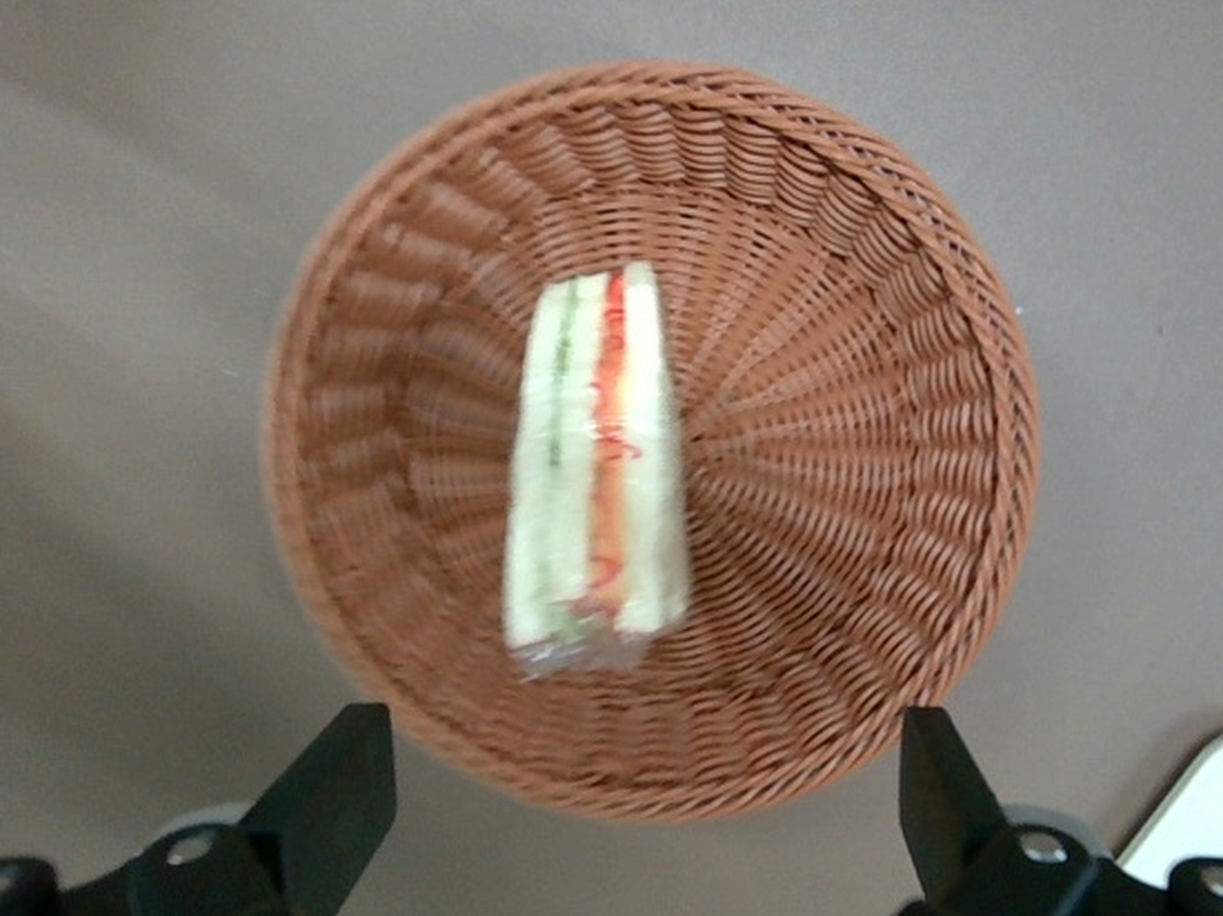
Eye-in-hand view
> Which object has the greater depth, the round reddish-brown basket @ (935, 343) or the sandwich @ (599, 465)?
Options: the round reddish-brown basket | the sandwich
the round reddish-brown basket
> From this photo, how wide is the round reddish-brown basket @ (935, 343)?
Options: 28.9 centimeters | 42.5 centimeters
28.9 centimeters
> Compute the norm of the vector from the round reddish-brown basket @ (935, 343) to the sandwich @ (599, 465).
Options: 14.2 centimeters | 29.5 centimeters
14.2 centimeters
